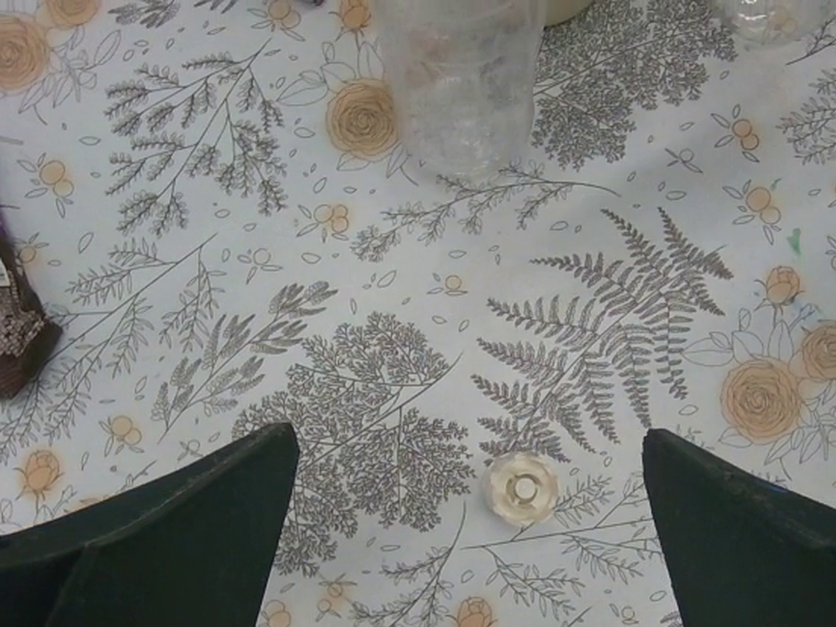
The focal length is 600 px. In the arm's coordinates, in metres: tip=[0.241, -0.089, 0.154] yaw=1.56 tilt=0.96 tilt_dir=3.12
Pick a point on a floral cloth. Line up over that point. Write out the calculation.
Floral cloth: pixel (718, 256)
Where the gripper would land: (465, 430)
Gap right in the picture ≈ 0.124 m
Gap up in the picture ≈ 0.085 m
Picture right, in the arm's axes = (cos(yaw), sin(yaw)) = (cos(1.56), sin(1.56)) = (0.011, 1.000)
Picture up, in the arm's axes = (-sin(yaw), cos(yaw)) = (-1.000, 0.011)
Move = gap right * picture right + gap up * picture up = 0.124 * (0.011, 1.000) + 0.085 * (-1.000, 0.011) = (-0.084, 0.125) m
Goal = tip + move = (0.241, -0.089) + (-0.084, 0.125) = (0.157, 0.036) m
Distance to move = sqrt((-0.084)^2 + 0.125^2) = 0.151 m
Lined up before the move (within 0.02 m)? 0.151 >= 0.02, so no
